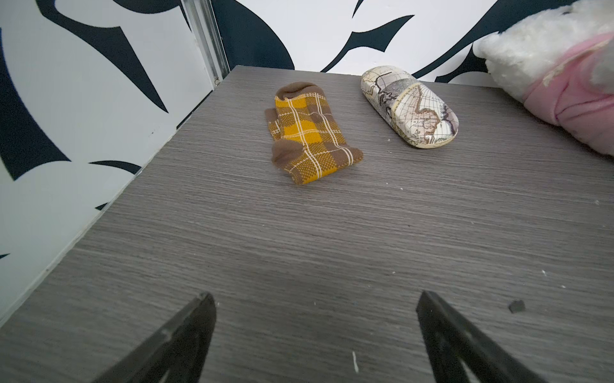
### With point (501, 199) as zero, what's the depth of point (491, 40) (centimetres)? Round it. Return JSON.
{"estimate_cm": 8}

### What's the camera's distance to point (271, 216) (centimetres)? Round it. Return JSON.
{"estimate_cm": 20}

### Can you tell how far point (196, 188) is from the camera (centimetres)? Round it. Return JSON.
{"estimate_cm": 22}

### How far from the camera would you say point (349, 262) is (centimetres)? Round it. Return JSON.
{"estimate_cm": 17}

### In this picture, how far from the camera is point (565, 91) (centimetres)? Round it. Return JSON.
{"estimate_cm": 24}

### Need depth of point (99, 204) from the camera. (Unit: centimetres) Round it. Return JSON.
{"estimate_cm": 27}

